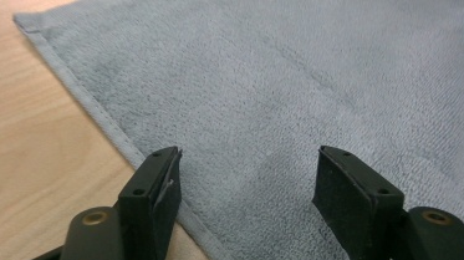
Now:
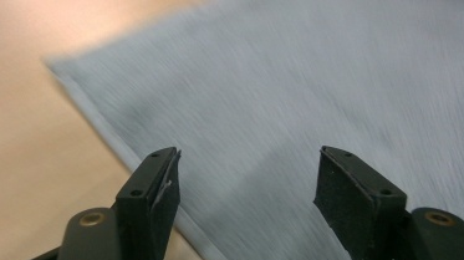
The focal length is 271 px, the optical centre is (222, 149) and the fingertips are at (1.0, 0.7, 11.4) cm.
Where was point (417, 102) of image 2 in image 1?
[389, 80]
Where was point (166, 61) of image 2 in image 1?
[139, 25]
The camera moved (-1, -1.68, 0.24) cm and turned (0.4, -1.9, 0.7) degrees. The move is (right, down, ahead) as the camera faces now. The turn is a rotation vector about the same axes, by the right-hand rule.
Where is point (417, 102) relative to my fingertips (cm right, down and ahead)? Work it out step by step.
Same point in image 1: (389, 80)
Lens distortion: small
With the camera's turn undone = (389, 80) rotated by (-0.4, 1.9, -0.7) degrees = (400, 78)
Disparity in y = 78 - 102 = -24 px
Pixels from centre = 78 - 149 = -71 px
Depth = (focal length × move down - pixels from centre × move ahead) / disparity = (271 × (-1.68) - (-71) × 0.24) / (-24) = (-455.28 - (-17.04)) / (-24) = -438.24 / (-24) = 18.3 cm
Right of the camera = (x - centre x) × depth / focal length = (417 - 222) × 18.3 / 271 = 13.2 cm
Down from the camera = (y - centre y) × depth / focal length = (102 - 149) × 18.3 / 271 = -3.2 cm
From the fingertips = (right, down, depth) - fingertips = (13.2, -3.2, 18.3) - (1.0, 0.7, 11.4) = (12.2, -3.9, 6.9) cm
Between the fingers? no
